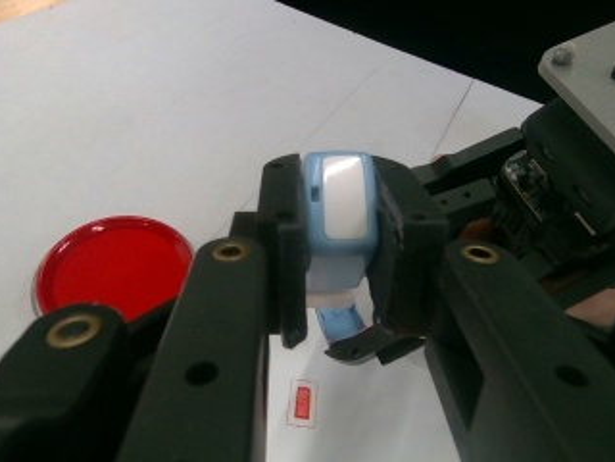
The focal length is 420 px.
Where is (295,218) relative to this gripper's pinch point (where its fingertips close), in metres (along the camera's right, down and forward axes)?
(-0.006, 0.002, -0.022)

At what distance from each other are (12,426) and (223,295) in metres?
0.032

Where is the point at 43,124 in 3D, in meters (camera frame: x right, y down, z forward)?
(-0.187, -0.075, 0.291)

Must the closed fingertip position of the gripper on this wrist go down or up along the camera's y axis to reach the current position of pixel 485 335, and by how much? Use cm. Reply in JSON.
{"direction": "down", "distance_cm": 2.0}

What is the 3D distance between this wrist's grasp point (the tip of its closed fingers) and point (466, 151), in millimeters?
98

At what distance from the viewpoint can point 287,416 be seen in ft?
0.641

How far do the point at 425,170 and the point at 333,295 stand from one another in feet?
0.296

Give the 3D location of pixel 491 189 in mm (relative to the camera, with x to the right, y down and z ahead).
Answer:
(75, -17, 171)

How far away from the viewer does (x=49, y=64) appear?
1.105 ft

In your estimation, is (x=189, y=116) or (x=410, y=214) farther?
(x=189, y=116)

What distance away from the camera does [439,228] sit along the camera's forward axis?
0.083 meters

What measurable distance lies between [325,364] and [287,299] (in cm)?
13.9

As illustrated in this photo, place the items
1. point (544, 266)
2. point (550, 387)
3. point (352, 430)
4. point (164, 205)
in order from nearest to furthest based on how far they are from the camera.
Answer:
point (550, 387) → point (544, 266) → point (352, 430) → point (164, 205)

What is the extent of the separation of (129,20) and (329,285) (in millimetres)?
409

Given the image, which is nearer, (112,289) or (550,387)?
(550,387)

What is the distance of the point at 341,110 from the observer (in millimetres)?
368

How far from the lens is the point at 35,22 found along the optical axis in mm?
372

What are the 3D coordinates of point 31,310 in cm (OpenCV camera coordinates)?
(-13.8, 4.0, 20.6)

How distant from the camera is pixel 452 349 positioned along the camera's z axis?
0.081m

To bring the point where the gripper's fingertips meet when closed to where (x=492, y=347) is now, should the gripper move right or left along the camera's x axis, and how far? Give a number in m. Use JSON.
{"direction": "right", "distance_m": 0.023}

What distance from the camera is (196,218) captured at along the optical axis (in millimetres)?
262

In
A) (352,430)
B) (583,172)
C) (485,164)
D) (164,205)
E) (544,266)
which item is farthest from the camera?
(164,205)

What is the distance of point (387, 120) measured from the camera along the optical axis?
37.1 centimetres

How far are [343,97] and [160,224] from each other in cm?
22.2

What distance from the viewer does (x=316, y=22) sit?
475mm

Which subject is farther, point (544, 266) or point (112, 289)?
point (112, 289)

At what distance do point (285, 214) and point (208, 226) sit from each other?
0.594 ft
